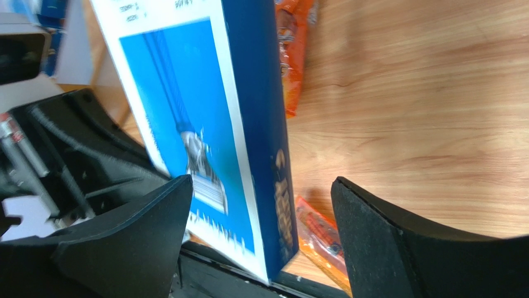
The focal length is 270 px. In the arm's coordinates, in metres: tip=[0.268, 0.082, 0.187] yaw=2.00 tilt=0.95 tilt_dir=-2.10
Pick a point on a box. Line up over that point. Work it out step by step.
Box: at (205, 124)
Where the gripper would land: (259, 178)
Error right in the picture ≈ -0.023 m
Error up in the picture ≈ 0.030 m
Picture right, in the arm's axes = (cos(yaw), sin(yaw)) = (cos(2.00), sin(2.00)) = (-0.416, 0.909)
Picture up, in the arm's axes = (-sin(yaw), cos(yaw)) = (-0.909, -0.416)
Move = error right · picture right + error up · picture up = -0.023 · (-0.416, 0.909) + 0.030 · (-0.909, -0.416) = (-0.018, -0.033) m
New position = tip + move = (0.268, 0.082) + (-0.018, -0.033) = (0.250, 0.049) m
Length of the move = √((-0.018)² + (-0.033)²) = 0.038 m
Already lined up (within 0.02 m)? 0.038 ≥ 0.02, so no
